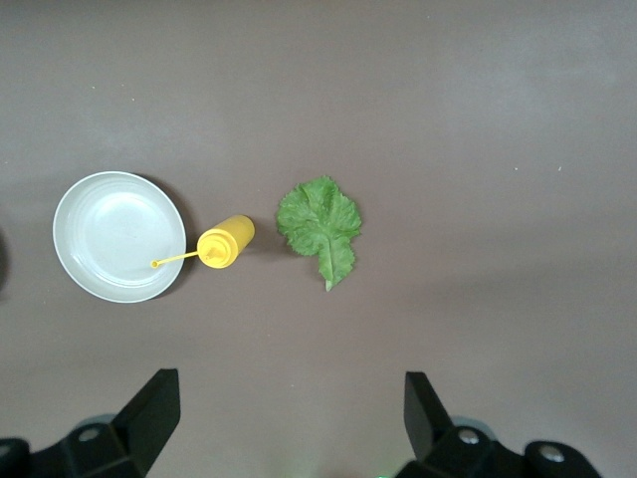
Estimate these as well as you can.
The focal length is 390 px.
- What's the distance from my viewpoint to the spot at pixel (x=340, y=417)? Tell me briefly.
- The z-distance from the camera to the spot at pixel (x=340, y=417) is 64.7 cm.
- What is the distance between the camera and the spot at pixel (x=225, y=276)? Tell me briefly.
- The spot at pixel (x=225, y=276) appears at a camera distance of 60.2 cm.
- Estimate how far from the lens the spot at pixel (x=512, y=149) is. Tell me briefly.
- Relative to the camera, the spot at pixel (x=512, y=149) sits at a depth of 56.0 cm.
